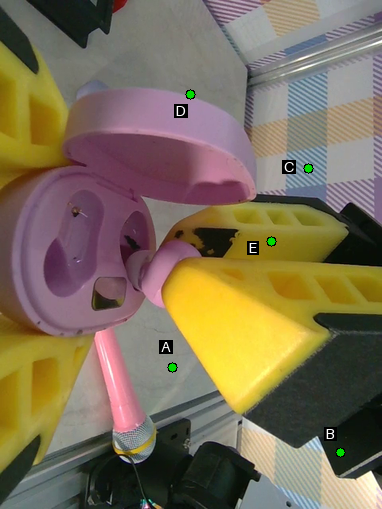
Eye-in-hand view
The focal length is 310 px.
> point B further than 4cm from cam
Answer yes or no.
yes
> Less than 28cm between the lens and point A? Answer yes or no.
no
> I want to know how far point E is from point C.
65.6cm
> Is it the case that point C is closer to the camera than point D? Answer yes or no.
no
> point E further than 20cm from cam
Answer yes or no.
no
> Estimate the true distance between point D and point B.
54.6cm
